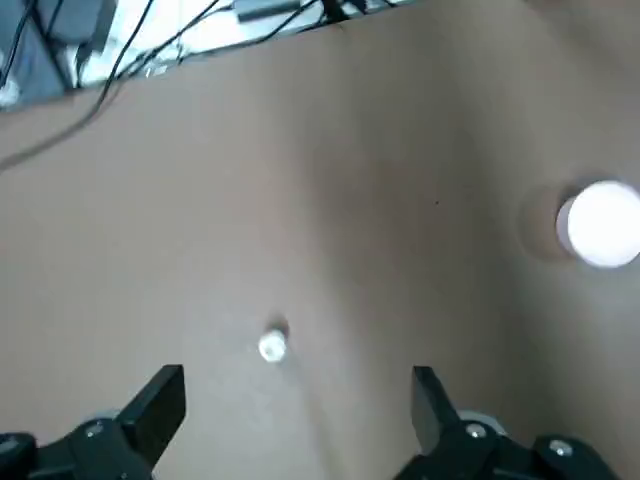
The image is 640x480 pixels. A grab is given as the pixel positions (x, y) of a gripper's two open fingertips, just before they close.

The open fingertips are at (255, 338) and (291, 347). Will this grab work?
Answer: Yes

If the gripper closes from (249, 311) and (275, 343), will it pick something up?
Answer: No

